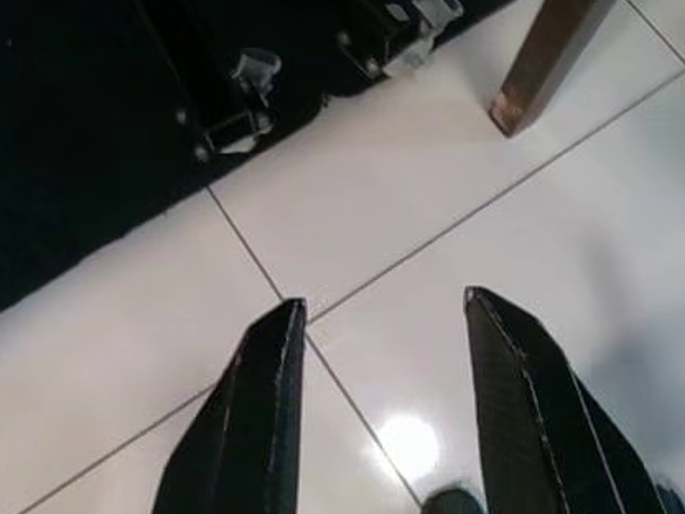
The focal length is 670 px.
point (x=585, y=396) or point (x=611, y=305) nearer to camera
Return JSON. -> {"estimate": "point (x=585, y=396)"}
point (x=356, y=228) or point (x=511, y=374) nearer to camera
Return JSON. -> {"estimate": "point (x=511, y=374)"}
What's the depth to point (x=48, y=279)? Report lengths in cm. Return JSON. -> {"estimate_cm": 72.3}
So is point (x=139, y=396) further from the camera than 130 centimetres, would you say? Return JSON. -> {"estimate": false}
